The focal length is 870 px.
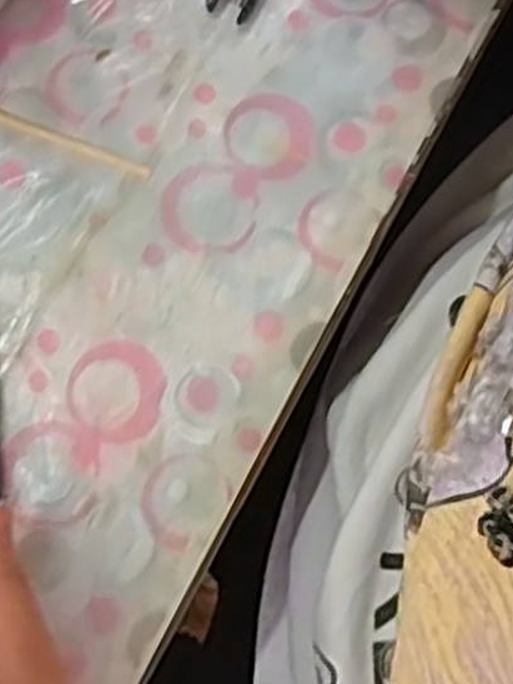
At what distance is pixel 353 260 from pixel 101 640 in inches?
5.89

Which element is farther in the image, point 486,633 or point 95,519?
point 95,519

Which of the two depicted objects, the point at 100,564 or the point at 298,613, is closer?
the point at 100,564

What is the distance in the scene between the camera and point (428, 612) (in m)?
0.221

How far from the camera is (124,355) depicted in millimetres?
313

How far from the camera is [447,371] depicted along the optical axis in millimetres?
283

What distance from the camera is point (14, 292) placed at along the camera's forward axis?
1.032 ft

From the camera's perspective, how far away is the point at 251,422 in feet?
1.018

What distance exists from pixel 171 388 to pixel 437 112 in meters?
0.140

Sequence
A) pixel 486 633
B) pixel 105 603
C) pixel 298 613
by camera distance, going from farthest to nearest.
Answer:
1. pixel 298 613
2. pixel 105 603
3. pixel 486 633

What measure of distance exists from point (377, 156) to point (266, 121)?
0.143 ft

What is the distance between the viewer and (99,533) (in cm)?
30.8

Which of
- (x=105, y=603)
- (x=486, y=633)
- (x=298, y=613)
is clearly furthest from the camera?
(x=298, y=613)

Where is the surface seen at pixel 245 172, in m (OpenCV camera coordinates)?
(-0.004, -0.063, 0.318)

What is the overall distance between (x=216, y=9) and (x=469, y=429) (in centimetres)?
18.6

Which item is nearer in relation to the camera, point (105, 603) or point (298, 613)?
point (105, 603)

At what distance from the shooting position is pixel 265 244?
31.6cm

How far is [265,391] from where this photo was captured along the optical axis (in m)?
0.312

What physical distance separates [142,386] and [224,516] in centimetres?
5.1

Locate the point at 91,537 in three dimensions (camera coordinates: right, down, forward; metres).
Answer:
(-0.055, 0.062, 0.308)

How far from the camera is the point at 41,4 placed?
322 mm

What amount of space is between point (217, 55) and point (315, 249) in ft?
0.276

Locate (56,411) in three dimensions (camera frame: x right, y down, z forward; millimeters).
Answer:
(-69, 22, 313)
